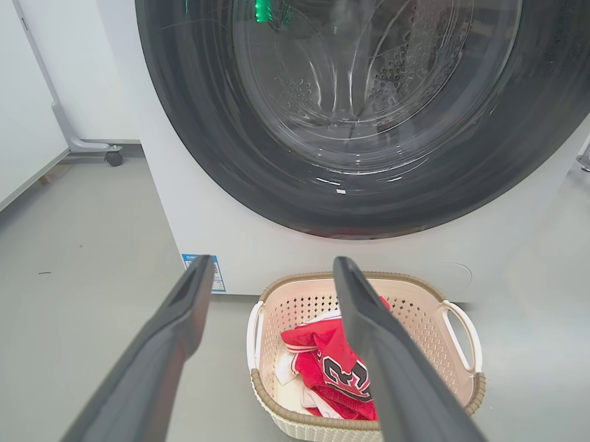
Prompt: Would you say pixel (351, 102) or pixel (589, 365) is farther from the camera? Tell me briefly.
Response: Pixel (589, 365), I'd say.

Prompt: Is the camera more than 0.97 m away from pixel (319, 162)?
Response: No.

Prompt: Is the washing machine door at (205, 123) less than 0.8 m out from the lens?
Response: Yes.

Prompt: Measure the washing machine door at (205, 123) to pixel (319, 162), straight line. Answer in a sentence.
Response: I'd say 0.154 m.

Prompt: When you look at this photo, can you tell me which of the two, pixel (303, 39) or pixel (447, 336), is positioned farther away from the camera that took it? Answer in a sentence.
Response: Pixel (447, 336) is more distant.

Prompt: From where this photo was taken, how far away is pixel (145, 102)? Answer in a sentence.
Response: I'd estimate 0.360 m.

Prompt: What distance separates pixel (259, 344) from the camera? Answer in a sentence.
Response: It's roughly 0.388 m from the lens.

